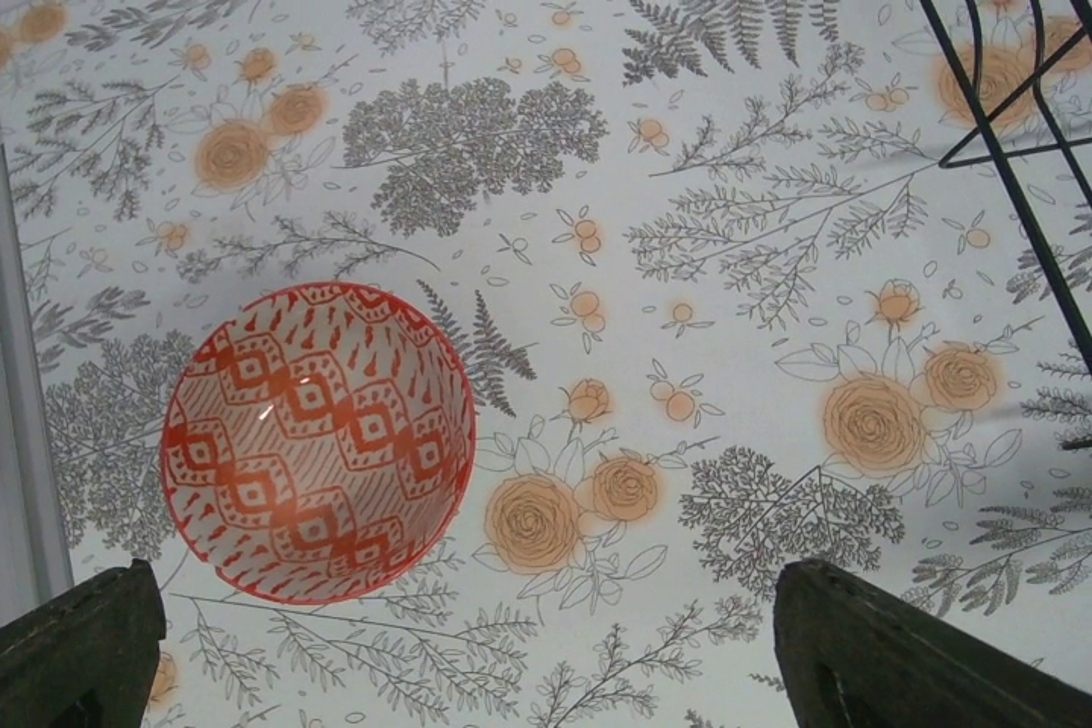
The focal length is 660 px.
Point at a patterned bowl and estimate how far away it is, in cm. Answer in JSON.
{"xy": [317, 451], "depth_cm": 28.5}
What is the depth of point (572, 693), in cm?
25.7
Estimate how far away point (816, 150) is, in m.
0.303
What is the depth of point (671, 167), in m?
0.309
